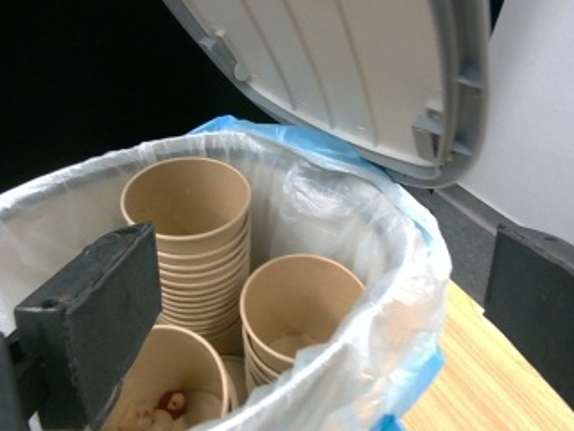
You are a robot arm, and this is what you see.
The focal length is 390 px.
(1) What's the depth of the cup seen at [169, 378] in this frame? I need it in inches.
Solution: 9.0in
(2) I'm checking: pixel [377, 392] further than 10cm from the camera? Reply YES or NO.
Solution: YES
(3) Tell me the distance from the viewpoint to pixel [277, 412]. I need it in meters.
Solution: 0.127m
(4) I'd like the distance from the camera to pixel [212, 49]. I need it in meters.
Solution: 0.237m
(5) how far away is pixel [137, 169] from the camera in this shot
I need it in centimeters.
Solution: 25.5cm
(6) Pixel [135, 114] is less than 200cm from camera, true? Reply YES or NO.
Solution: YES
